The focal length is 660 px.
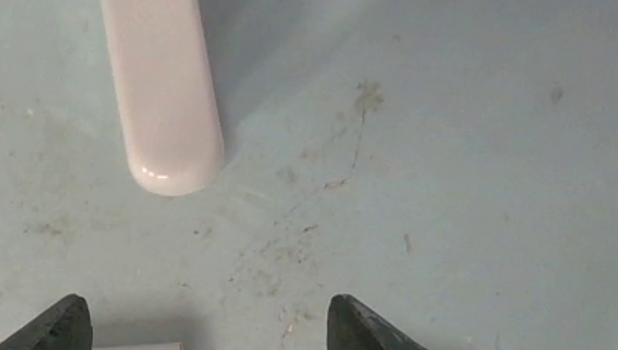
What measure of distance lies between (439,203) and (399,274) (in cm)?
3.0

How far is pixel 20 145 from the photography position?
0.736ft

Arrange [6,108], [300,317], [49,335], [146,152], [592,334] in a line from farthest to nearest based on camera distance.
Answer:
[592,334] > [300,317] > [6,108] > [146,152] > [49,335]

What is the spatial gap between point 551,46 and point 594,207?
63 mm

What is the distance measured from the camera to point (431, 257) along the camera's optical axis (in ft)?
0.83

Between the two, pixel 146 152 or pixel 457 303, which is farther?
pixel 457 303

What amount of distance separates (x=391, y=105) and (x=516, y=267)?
7.8 centimetres

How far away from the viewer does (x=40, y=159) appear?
0.741 ft

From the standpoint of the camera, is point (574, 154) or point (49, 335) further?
point (574, 154)

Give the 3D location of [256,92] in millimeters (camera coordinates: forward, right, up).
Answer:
(240, -20, 30)

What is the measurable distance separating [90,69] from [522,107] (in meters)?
0.16

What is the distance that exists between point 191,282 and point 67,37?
99 mm

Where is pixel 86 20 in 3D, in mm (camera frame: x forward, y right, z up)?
(228, -79, 55)

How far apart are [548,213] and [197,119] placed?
14.6cm

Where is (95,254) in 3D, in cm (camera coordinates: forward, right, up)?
(23.0, -7.8, -2.9)

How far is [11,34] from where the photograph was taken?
22.3cm

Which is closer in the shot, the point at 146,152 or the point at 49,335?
the point at 49,335

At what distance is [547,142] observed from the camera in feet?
0.86

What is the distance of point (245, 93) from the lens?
240 millimetres

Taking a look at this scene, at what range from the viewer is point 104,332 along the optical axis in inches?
9.09

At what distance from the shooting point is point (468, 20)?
0.26 meters

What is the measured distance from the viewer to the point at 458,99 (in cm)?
25.4

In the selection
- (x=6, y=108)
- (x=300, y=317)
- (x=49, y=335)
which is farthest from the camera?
(x=300, y=317)
